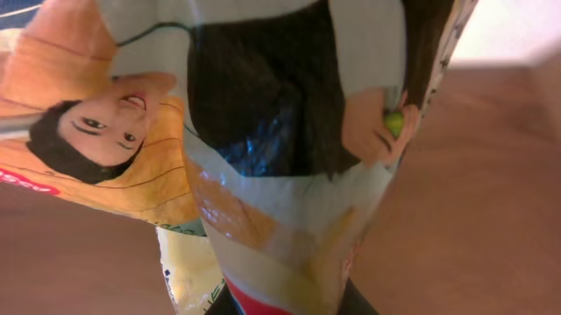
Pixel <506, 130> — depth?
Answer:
Measured from the camera, pixel <506, 130> is 389 mm away.
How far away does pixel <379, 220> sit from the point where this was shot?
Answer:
From the viewpoint of this photo, pixel <379, 220> is 300 mm away.
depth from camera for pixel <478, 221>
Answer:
Pixel <478, 221> has a depth from the camera of 333 mm.
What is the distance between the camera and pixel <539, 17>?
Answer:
Pixel <539, 17> appears at a camera distance of 315 mm.
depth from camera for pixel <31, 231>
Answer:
From the viewpoint of this photo, pixel <31, 231> is 220 mm away.
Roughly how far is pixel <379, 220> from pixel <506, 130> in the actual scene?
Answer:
Measured point to point, pixel <379, 220> and pixel <506, 130> are 249 mm apart.
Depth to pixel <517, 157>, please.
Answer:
The depth at pixel <517, 157> is 380 mm.
